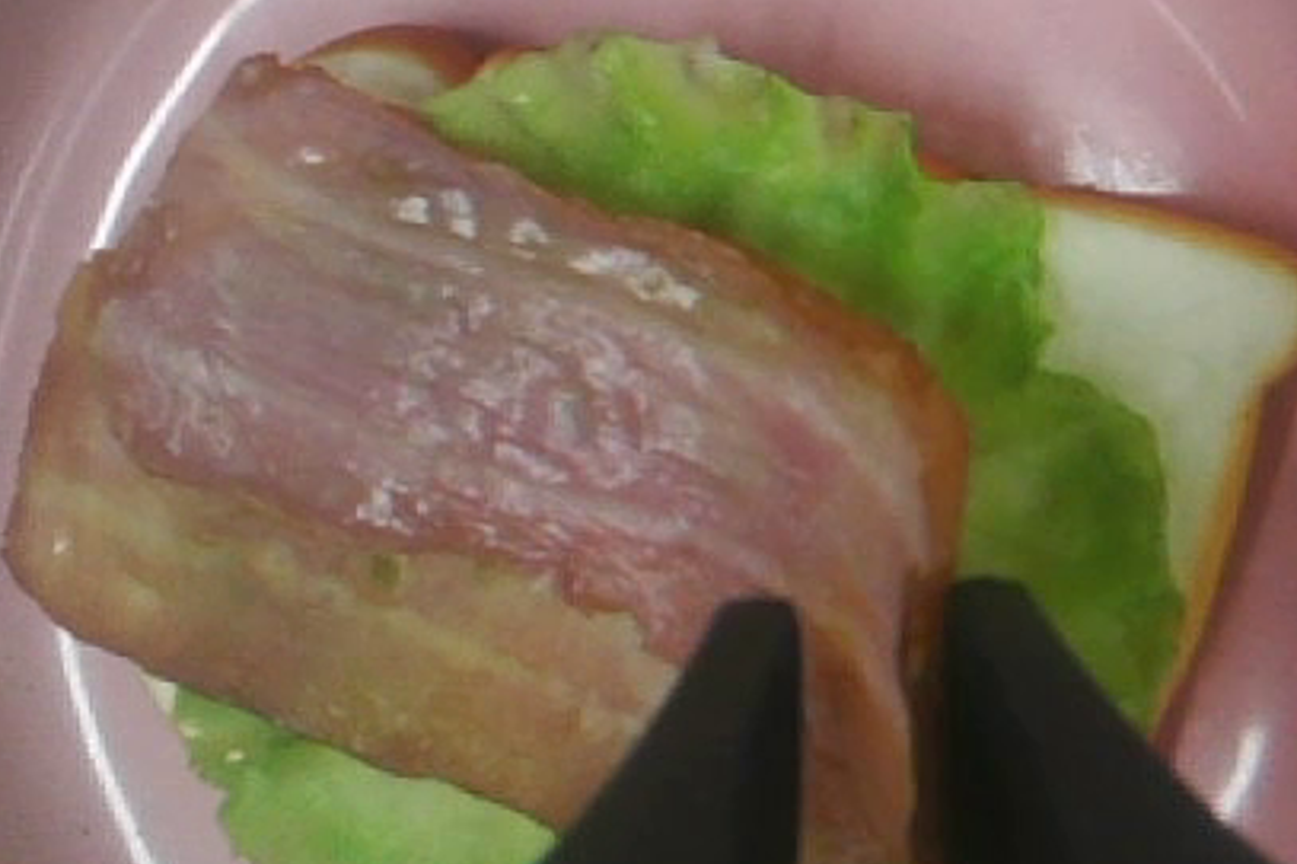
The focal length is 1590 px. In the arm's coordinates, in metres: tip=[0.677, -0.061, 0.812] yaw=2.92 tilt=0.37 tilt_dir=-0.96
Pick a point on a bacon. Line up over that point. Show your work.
Bacon: at (419, 444)
Spot straight below the gripper: (957, 545)
Offset right in the image ≈ -0.059 m
Offset up in the image ≈ 0.008 m
Image right, in the arm's axes = (cos(yaw), sin(yaw)) = (cos(2.92), sin(2.92)) = (-0.976, 0.220)
Image up, in the arm's axes = (-sin(yaw), cos(yaw)) = (-0.220, -0.976)
Move = offset right × image right + offset up × image up = -0.059 × (-0.976, 0.220) + 0.008 × (-0.220, -0.976) = (0.056, -0.021) m
New position = tip + move = (0.677, -0.061) + (0.056, -0.021) = (0.733, -0.082) m
Length of the move = √(0.056² + (-0.021)²) = 0.060 m
Already lined up (within 0.02 m)? 0.060 ≥ 0.02, so no
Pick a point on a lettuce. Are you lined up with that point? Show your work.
Lettuce: at (377, 862)
Spot straight below the gripper: (957, 545)
Offset right in the image ≈ -0.066 m
Offset up in the image ≈ -0.042 m
Image right, in the arm's axes = (cos(yaw), sin(yaw)) = (cos(2.92), sin(2.92)) = (-0.976, 0.220)
Image up, in the arm's axes = (-sin(yaw), cos(yaw)) = (-0.220, -0.976)
Move = offset right × image right + offset up × image up = -0.066 × (-0.976, 0.220) + (-0.042) × (-0.220, -0.976) = (0.074, 0.026) m
New position = tip + move = (0.677, -0.061) + (0.074, 0.026) = (0.751, -0.035) m
Length of the move = √(0.074² + 0.026²) = 0.078 m
Lined up (within 0.02 m)? 0.078 ≥ 0.02, so no
